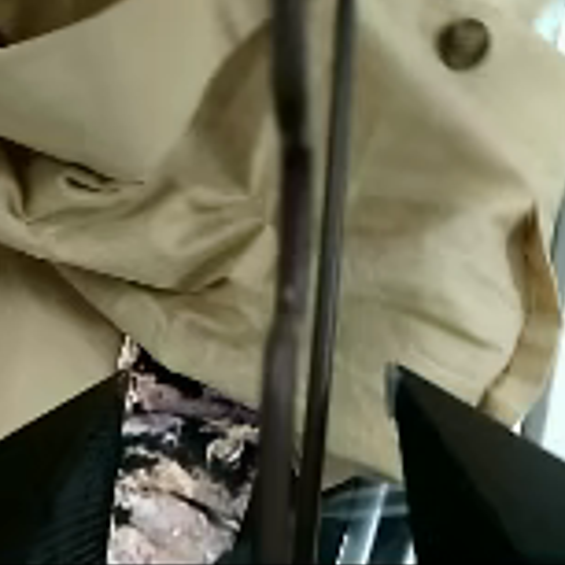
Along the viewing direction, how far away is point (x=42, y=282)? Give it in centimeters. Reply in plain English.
Point (x=42, y=282) appears at a camera distance of 21.6 centimeters.
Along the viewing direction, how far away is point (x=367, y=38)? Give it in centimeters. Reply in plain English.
Point (x=367, y=38) appears at a camera distance of 22.1 centimeters.
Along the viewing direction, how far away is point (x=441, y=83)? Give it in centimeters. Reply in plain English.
Point (x=441, y=83) appears at a camera distance of 23.0 centimeters.
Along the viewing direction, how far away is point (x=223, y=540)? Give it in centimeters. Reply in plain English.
Point (x=223, y=540) appears at a camera distance of 23.3 centimeters.
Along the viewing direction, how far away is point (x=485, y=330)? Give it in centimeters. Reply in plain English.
Point (x=485, y=330) appears at a camera distance of 22.5 centimeters.
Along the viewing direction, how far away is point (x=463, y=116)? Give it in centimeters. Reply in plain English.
Point (x=463, y=116) appears at a camera distance of 23.1 centimeters.
